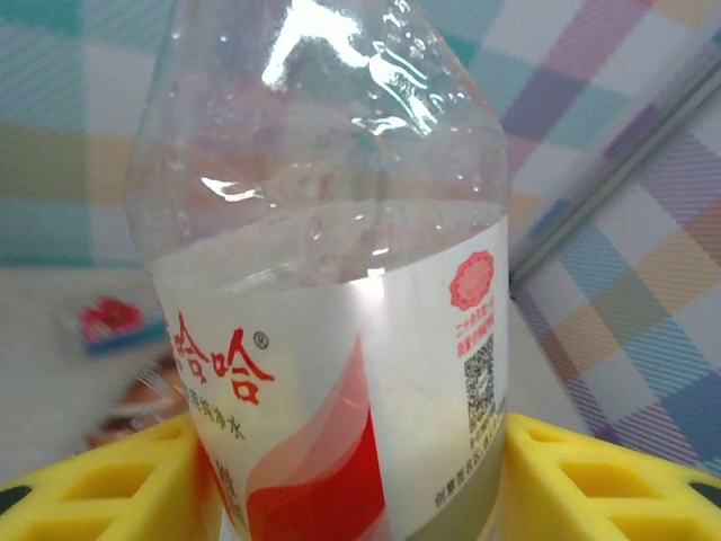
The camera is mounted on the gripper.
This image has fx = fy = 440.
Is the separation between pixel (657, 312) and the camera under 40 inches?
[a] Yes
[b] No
a
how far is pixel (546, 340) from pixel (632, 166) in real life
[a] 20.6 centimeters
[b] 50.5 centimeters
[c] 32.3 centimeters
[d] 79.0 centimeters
c
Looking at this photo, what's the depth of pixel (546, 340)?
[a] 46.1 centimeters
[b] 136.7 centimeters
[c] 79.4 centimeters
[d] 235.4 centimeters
c
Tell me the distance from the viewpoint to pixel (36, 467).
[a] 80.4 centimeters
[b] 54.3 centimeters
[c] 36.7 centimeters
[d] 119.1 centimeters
c
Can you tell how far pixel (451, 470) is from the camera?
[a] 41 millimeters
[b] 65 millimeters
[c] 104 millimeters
b
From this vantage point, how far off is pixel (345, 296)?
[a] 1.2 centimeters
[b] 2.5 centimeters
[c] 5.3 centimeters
c
